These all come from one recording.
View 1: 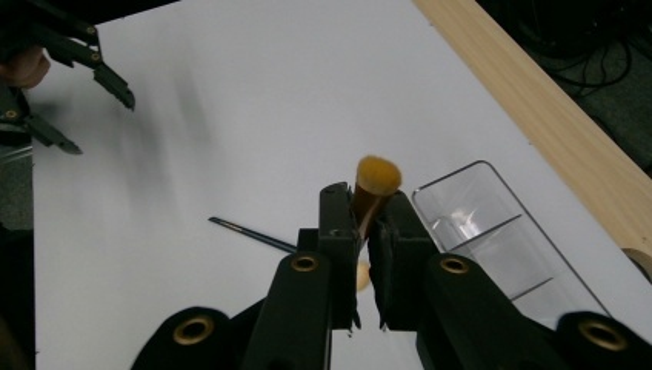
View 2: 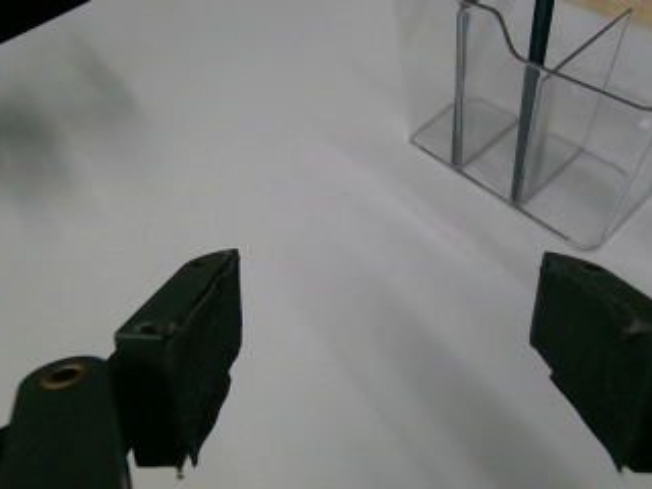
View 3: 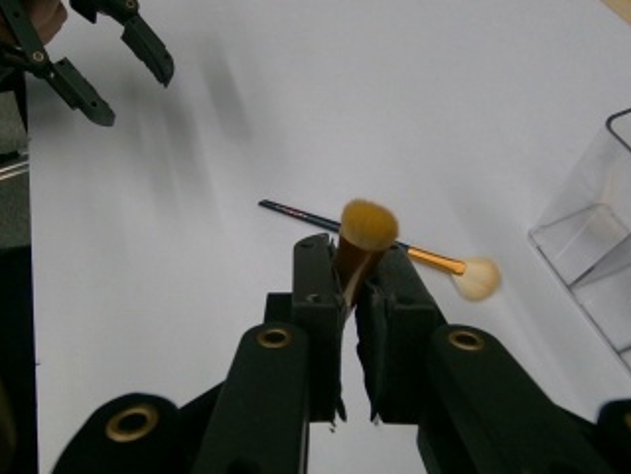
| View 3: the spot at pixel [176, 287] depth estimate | 0.283m |
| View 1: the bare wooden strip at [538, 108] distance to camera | 0.397m |
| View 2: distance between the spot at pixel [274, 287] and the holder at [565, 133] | 0.155m |
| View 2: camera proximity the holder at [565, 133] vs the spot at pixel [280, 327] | the holder at [565, 133] |
